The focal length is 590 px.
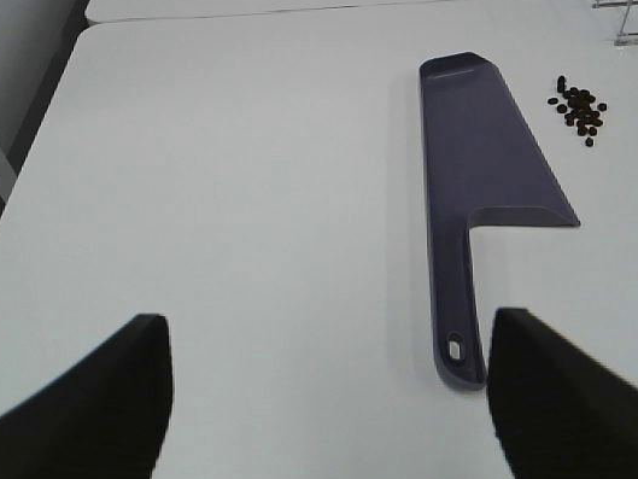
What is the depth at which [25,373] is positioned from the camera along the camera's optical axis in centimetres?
39.7

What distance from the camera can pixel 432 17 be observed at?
1.966ft

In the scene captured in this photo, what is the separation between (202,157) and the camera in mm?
503

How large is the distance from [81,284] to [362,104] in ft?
0.91

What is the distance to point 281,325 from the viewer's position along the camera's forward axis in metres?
0.41

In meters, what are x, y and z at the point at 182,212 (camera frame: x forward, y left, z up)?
(0.469, 0.107, 0.021)

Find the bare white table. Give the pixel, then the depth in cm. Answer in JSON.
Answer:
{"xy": [246, 175], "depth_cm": 48.7}

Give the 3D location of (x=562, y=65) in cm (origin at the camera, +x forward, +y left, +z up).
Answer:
(53.8, -22.4, 16.0)

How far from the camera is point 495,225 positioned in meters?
0.44

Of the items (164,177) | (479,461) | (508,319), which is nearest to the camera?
(508,319)

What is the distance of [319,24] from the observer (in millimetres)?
606

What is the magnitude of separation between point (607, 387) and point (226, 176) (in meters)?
0.42

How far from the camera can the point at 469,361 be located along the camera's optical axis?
36.8cm

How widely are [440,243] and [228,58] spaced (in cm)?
29.9

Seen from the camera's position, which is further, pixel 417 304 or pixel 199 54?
pixel 199 54

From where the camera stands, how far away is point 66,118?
1.783 feet

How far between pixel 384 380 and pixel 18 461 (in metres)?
0.32

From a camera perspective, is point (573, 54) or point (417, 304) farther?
point (573, 54)
